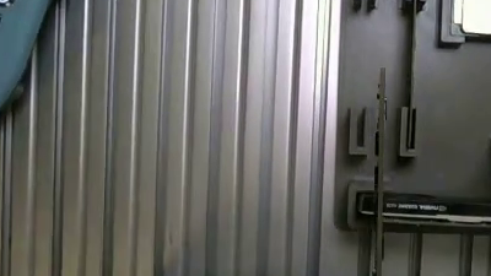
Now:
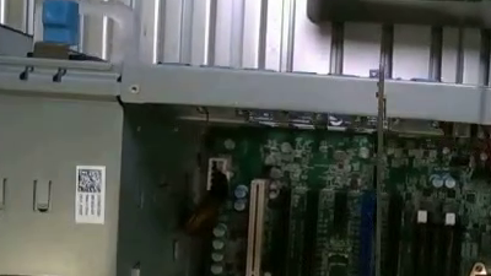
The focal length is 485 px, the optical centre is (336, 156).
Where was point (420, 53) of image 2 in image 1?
[449, 261]
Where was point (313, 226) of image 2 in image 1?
out of view
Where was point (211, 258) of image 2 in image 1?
out of view
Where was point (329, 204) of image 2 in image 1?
out of view
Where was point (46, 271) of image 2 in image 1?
out of view
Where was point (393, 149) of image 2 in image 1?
out of view
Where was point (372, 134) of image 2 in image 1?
out of view
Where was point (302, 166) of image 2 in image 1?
out of view
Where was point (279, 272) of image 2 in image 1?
out of view
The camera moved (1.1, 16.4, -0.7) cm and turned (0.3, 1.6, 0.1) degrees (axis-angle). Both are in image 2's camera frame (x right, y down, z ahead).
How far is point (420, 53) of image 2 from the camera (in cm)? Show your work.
Match in image 1: (449, 261)
Lens distortion: small
Without the rotation = (449, 261) rotated by (-0.3, -1.6, -0.1) degrees = (435, 263)
Shift in y = 263 − 53 = 210 px
Pixels from centre = 263 − 156 = 107 px
Depth = (focal length × move down − pixels from centre × move ahead) / shift = (485 × 16.4 − 107 × (-0.7)) / 210 = (7954 − (-74.9)) / 210 = 8028.9 / 210 = 38.2 cm
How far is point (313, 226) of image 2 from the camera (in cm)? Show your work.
Match in image 1: out of view, so can't triangulate
Depth ≈ 36.0 cm
